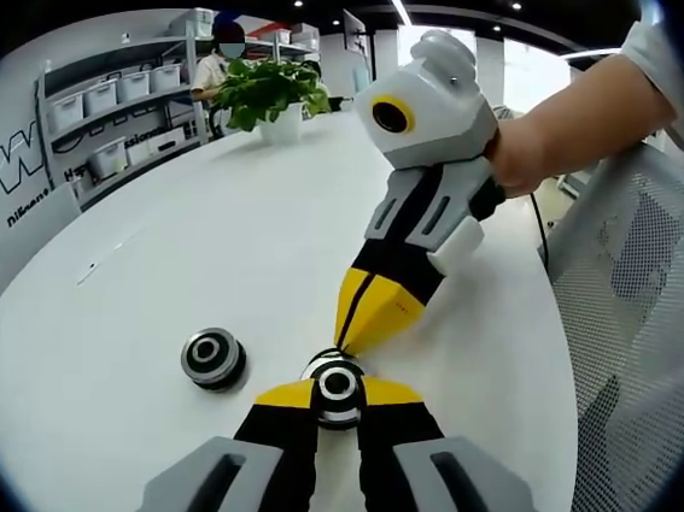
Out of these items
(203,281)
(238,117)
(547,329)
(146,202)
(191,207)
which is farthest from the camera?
(238,117)

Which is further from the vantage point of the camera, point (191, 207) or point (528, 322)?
point (191, 207)

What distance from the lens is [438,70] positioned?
0.107 metres

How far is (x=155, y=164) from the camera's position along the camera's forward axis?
196.9cm

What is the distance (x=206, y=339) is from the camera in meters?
0.142

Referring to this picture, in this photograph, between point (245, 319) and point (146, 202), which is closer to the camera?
point (245, 319)

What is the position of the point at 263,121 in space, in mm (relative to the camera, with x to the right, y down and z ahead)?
(-236, -405, 663)

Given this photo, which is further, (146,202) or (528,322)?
(146,202)

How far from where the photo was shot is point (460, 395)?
124mm

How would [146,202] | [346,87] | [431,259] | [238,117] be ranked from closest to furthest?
[431,259], [146,202], [238,117], [346,87]

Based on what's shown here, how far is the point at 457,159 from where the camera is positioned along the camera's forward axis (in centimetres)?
13.2

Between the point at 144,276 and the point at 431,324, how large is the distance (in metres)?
0.303

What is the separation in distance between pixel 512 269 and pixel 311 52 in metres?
4.916

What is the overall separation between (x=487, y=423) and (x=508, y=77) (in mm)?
6144

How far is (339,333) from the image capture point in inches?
5.46

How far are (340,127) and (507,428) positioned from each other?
3.400 feet

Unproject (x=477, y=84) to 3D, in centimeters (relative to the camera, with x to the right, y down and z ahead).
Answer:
(7.8, -10.1, 10.8)

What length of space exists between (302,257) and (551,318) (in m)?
0.238

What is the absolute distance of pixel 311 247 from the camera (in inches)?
10.03

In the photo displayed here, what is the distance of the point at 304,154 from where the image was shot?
1.889ft

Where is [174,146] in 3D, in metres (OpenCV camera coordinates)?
(-1.550, -1.022, 1.826)

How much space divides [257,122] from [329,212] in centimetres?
56.9

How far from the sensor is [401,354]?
15.3 cm
